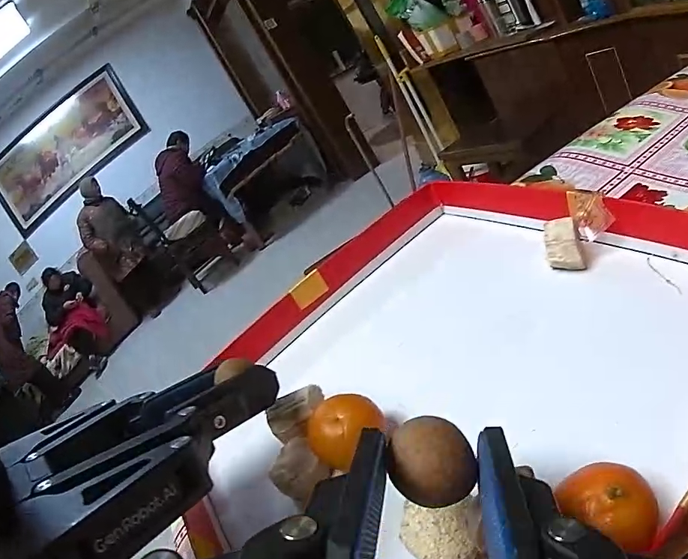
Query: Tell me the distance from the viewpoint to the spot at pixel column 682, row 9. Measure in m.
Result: 0.848
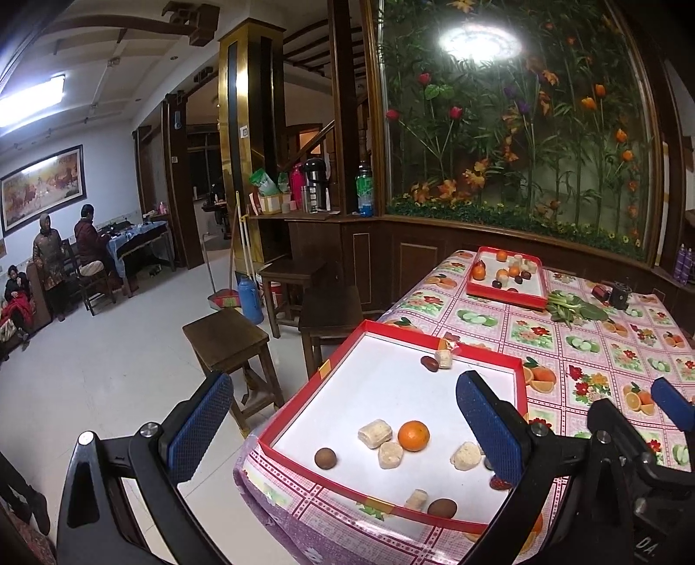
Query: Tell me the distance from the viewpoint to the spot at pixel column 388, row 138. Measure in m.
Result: 1.413
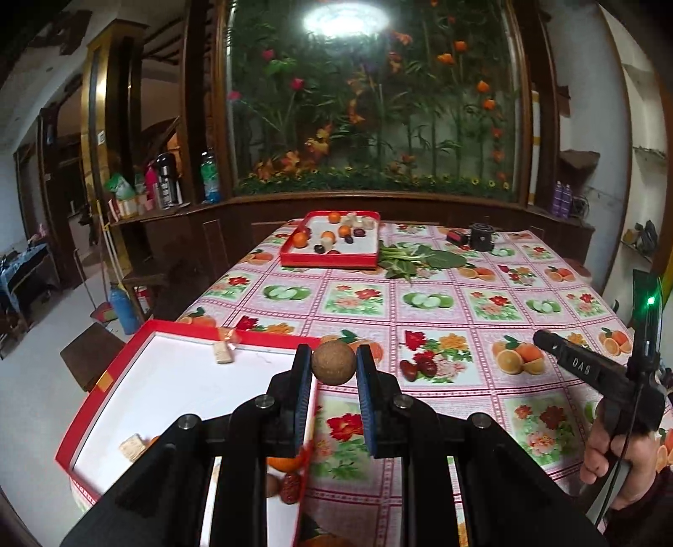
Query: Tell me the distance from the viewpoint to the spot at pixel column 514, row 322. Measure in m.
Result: 0.342
